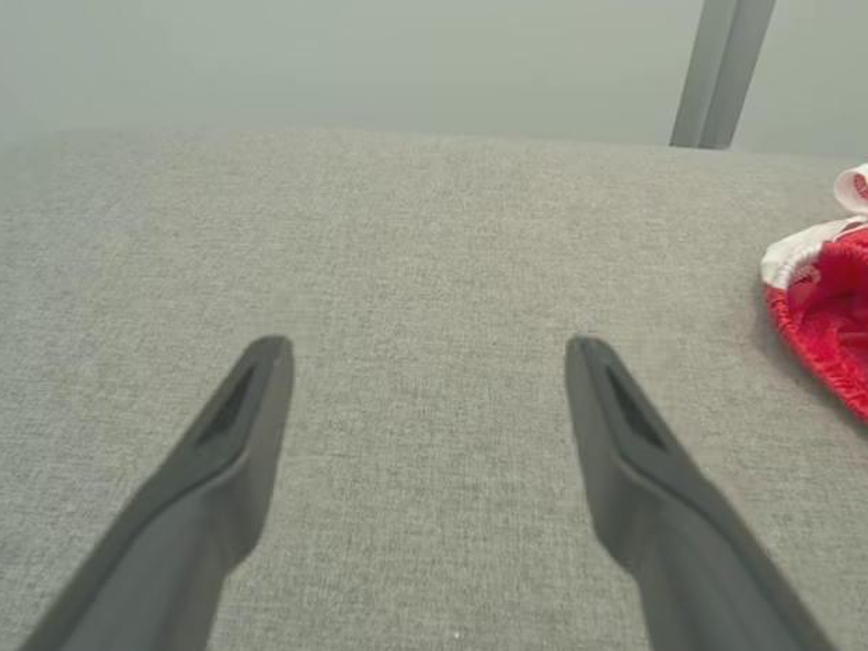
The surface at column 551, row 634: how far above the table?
About 0 millimetres.

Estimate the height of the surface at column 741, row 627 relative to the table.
About 113 millimetres.

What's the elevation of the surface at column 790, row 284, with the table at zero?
About 20 millimetres.

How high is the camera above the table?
About 176 millimetres.

